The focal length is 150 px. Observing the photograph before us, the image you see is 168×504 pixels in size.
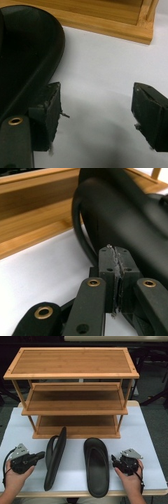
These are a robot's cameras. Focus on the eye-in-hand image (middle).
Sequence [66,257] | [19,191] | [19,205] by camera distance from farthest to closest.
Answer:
[19,191] > [19,205] > [66,257]

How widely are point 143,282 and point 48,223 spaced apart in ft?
0.741

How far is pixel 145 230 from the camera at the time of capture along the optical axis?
11.0 centimetres

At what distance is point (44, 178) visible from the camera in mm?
384

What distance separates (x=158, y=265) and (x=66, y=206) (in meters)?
0.247

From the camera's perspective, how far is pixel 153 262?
0.097 metres

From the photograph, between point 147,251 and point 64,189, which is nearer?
point 147,251

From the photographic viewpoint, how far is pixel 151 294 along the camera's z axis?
0.206ft

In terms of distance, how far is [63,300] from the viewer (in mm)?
180

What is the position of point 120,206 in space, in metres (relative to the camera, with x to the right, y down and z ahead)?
(0.034, -0.042, 0.138)

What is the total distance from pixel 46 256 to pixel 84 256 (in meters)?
0.055

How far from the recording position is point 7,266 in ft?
0.703

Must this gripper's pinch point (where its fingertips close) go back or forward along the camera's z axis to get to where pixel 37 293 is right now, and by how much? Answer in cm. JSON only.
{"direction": "forward", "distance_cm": 7.5}

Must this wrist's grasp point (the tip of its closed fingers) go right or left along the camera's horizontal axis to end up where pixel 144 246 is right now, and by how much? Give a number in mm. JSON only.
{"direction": "right", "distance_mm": 21}

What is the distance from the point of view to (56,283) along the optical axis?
19.5 cm

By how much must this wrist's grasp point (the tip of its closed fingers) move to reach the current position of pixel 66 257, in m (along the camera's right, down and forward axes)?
(-0.046, 0.000, 0.112)

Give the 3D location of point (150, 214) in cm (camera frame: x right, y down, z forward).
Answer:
(5.3, -3.0, 11.5)

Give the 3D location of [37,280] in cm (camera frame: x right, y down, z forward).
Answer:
(-5.8, 3.6, 19.9)

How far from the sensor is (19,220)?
0.273 meters

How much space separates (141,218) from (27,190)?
0.297 m

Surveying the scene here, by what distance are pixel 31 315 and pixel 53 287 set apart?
135mm

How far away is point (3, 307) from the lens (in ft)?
0.579

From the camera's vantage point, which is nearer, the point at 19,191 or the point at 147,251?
the point at 147,251

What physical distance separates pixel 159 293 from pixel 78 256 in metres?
0.168

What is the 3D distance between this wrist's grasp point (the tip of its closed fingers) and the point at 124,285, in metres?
0.034

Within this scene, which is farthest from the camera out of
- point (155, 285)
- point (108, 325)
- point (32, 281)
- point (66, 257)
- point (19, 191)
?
point (19, 191)

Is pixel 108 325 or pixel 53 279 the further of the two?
pixel 53 279
